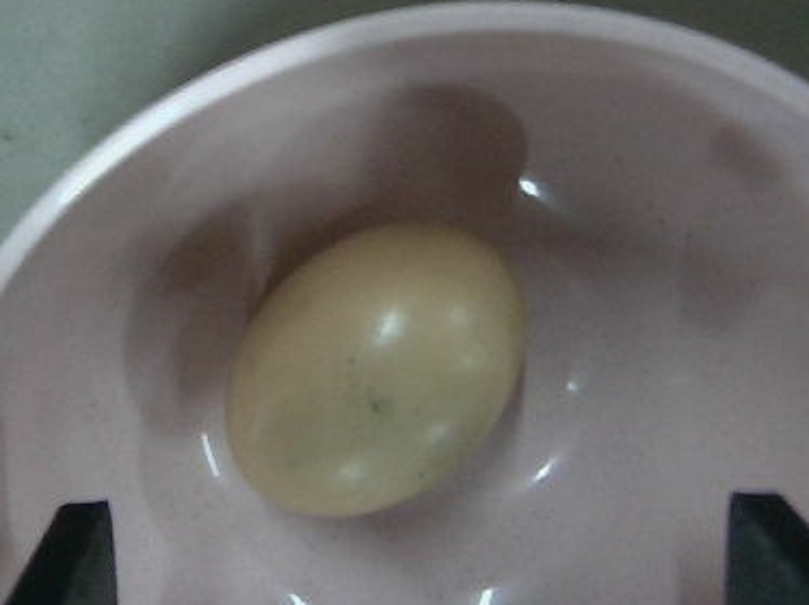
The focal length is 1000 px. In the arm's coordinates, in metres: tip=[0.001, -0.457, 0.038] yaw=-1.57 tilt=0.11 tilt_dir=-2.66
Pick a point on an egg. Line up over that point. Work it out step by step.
Egg: at (379, 357)
Going straight down, the gripper lands at: (406, 495)
Error right in the image ~ -0.004 m
Error up in the image ~ 0.024 m
Image right, in the arm's axes = (cos(yaw), sin(yaw)) = (cos(-1.57), sin(-1.57)) = (0.001, -1.000)
Image up, in the arm's axes = (-sin(yaw), cos(yaw)) = (1.000, 0.001)
Move = error right * image right + error up * image up = -0.004 * (0.001, -1.000) + 0.024 * (1.000, 0.001) = (0.024, 0.004) m
New position = tip + move = (0.001, -0.457) + (0.024, 0.004) = (0.025, -0.453) m
Distance to move = sqrt(0.024**2 + 0.004**2) = 0.024 m
Lined up already (within 0.02 m)? 0.024 >= 0.02, so no
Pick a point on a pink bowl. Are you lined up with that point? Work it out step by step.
Pink bowl: at (768, 314)
Going straight down, the gripper lands at: (406, 495)
Error right in the image ~ 0.060 m
Error up in the image ~ 0.030 m
Image right, in the arm's axes = (cos(yaw), sin(yaw)) = (cos(-1.57), sin(-1.57)) = (0.001, -1.000)
Image up, in the arm's axes = (-sin(yaw), cos(yaw)) = (1.000, 0.001)
Move = error right * image right + error up * image up = 0.060 * (0.001, -1.000) + 0.030 * (1.000, 0.001) = (0.030, -0.060) m
New position = tip + move = (0.001, -0.457) + (0.030, -0.060) = (0.031, -0.517) m
Distance to move = sqrt(0.030**2 + (-0.060)**2) = 0.067 m
Lined up (within 0.02 m)? 0.067 >= 0.02, so no
